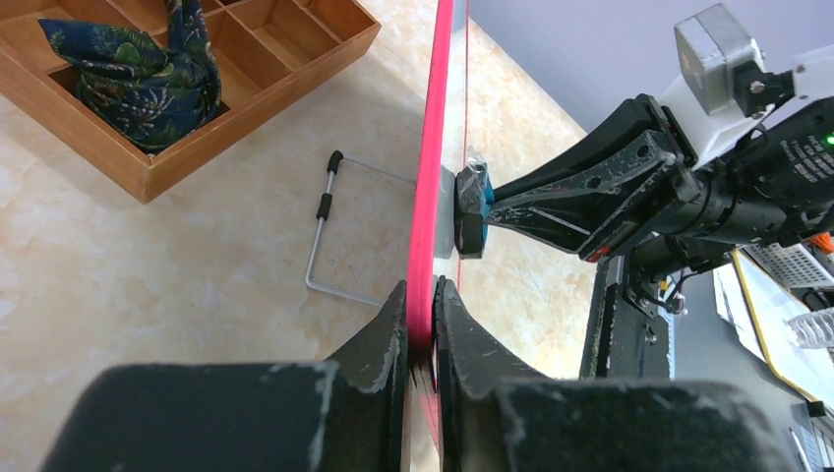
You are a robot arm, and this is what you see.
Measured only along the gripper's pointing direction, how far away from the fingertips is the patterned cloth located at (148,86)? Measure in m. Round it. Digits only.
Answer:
0.19
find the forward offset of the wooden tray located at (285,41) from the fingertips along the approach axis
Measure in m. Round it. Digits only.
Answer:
0.39
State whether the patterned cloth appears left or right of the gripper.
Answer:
left
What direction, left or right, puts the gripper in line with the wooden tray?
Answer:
left
